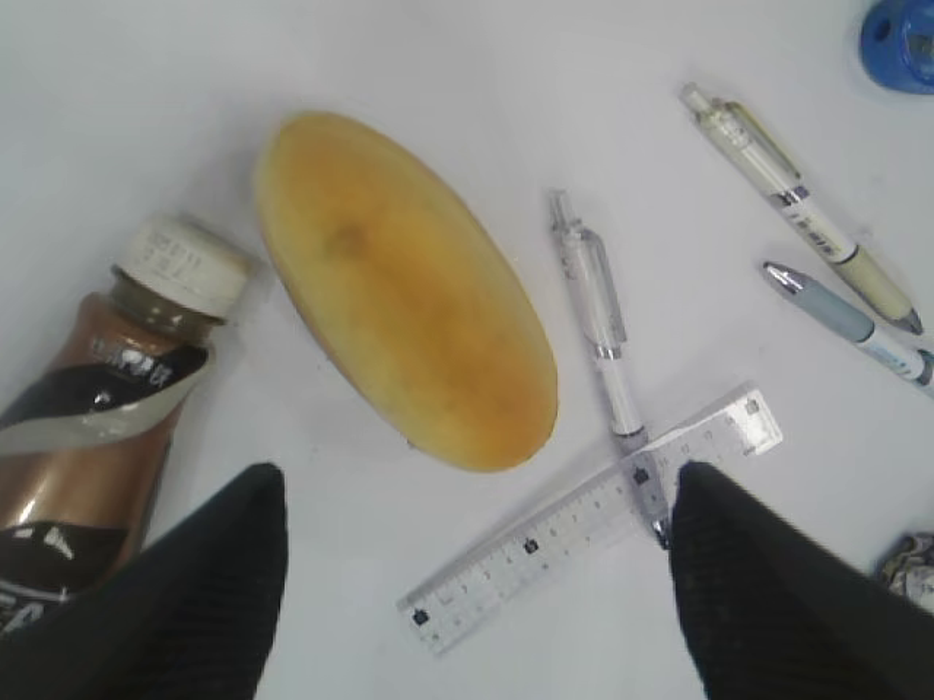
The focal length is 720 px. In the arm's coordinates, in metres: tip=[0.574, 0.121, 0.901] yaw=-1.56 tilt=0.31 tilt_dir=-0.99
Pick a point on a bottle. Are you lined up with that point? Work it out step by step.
Bottle: at (85, 436)
Going straight down, the gripper lands at: (404, 387)
Gap right in the picture ≈ -0.081 m
Gap up in the picture ≈ -0.010 m
Picture right, in the arm's axes = (cos(yaw), sin(yaw)) = (cos(-1.56), sin(-1.56)) = (0.011, -1.000)
Picture up, in the arm's axes = (-sin(yaw), cos(yaw)) = (1.000, 0.011)
Move = gap right * picture right + gap up * picture up = -0.081 * (0.011, -1.000) + (-0.010) * (1.000, 0.011) = (-0.011, 0.081) m
Goal = tip + move = (0.574, 0.121) + (-0.011, 0.081) = (0.563, 0.202) m
Distance to move = sqrt((-0.011)^2 + 0.081^2) = 0.082 m
Lined up (within 0.02 m)? 0.082 >= 0.02, so no
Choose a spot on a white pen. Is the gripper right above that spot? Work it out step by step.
White pen: at (588, 276)
Going straight down, the gripper lands at: (404, 387)
Gap right in the picture ≈ 0.075 m
Gap up in the picture ≈ 0.021 m
Picture right, in the arm's axes = (cos(yaw), sin(yaw)) = (cos(-1.56), sin(-1.56)) = (0.011, -1.000)
Picture up, in the arm's axes = (-sin(yaw), cos(yaw)) = (1.000, 0.011)
Move = gap right * picture right + gap up * picture up = 0.075 * (0.011, -1.000) + 0.021 * (1.000, 0.011) = (0.022, -0.075) m
Goal = tip + move = (0.574, 0.121) + (0.022, -0.075) = (0.596, 0.046) m
Distance to move = sqrt(0.022^2 + (-0.075)^2) = 0.078 m
Lined up (within 0.02 m)? 0.078 >= 0.02, so no
